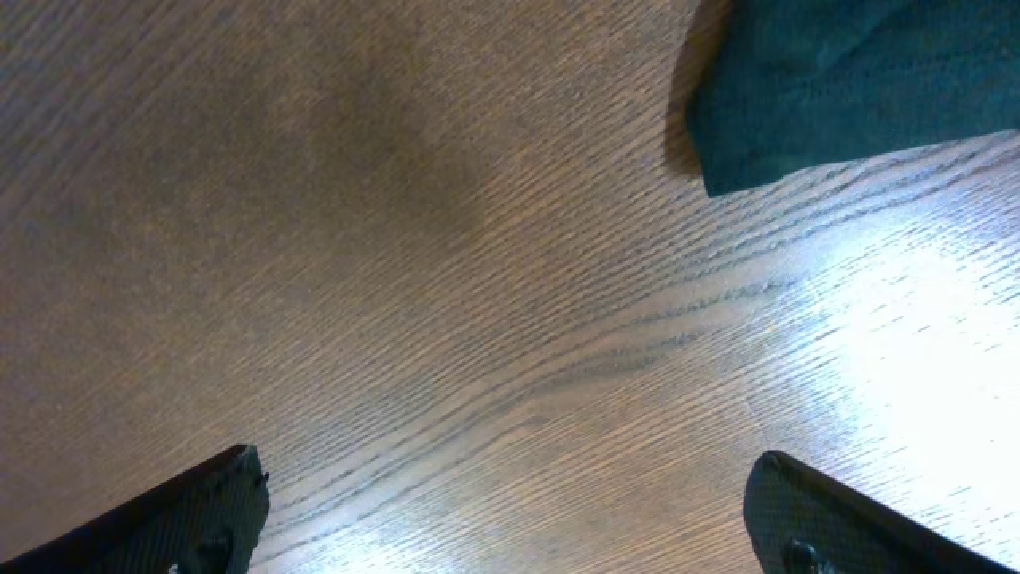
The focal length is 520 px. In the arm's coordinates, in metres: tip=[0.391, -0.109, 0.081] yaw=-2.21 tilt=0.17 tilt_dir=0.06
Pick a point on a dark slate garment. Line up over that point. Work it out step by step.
Dark slate garment: pixel (848, 78)
Spot straight below the gripper: (534, 310)
Error right in the picture: about 0.085 m
Error up in the picture: about 0.075 m
Picture right, in the arm's axes = (cos(yaw), sin(yaw)) = (cos(-2.21), sin(-2.21)) = (-0.597, -0.803)
Picture up, in the arm's axes = (-sin(yaw), cos(yaw)) = (0.803, -0.597)
Move = error right * picture right + error up * picture up = 0.085 * (-0.597, -0.803) + 0.075 * (0.803, -0.597) = (0.009, -0.113) m
New position = tip + move = (0.391, -0.109) + (0.009, -0.113) = (0.400, -0.222) m
Length of the move = sqrt(0.009^2 + (-0.113)^2) = 0.113 m
Lined up before the move (within 0.02 m)? 0.113 >= 0.02, so no
